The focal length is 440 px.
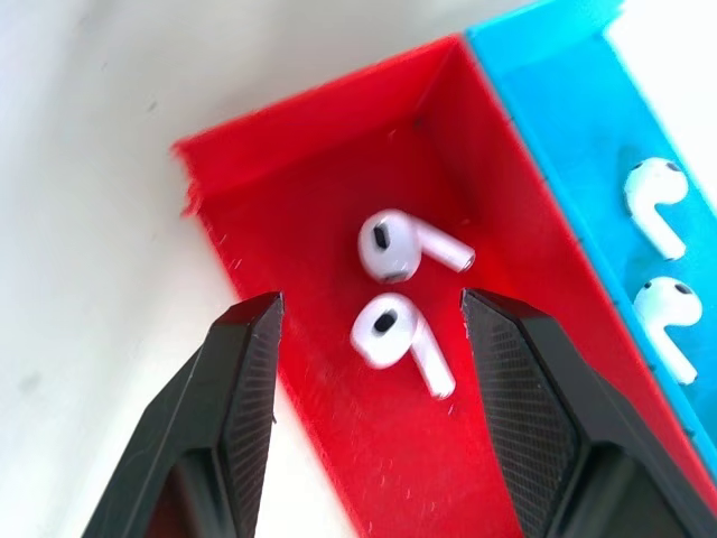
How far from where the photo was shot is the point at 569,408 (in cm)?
6.0

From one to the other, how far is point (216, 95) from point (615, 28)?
145 mm

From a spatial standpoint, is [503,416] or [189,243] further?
[189,243]

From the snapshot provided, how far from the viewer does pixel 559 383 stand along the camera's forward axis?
63 millimetres

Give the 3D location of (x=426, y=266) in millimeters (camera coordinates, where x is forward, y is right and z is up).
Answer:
(134, 23, 1)

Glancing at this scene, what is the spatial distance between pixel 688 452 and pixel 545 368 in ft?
0.19

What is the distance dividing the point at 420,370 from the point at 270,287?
49 mm

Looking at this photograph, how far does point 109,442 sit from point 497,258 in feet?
0.40

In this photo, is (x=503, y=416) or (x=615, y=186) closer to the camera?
(x=503, y=416)

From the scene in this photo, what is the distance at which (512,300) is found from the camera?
91 millimetres

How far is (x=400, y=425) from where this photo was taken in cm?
12.4

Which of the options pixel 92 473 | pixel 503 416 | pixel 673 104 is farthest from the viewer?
pixel 673 104

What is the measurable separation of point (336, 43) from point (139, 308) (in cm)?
10.5

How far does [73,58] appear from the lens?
0.13 meters

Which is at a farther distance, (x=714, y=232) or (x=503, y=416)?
(x=714, y=232)

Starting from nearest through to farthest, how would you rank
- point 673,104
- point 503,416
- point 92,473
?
point 503,416
point 92,473
point 673,104

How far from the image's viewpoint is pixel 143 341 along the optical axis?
0.12 m

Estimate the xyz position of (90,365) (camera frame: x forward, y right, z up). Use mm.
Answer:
(120, -71, -26)

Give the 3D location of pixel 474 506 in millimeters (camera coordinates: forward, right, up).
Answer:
(123, 34, -66)

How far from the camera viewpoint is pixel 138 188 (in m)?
0.13

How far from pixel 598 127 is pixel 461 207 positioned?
2.42 inches

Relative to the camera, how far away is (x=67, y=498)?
11.3 centimetres

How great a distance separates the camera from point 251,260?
0.12 metres
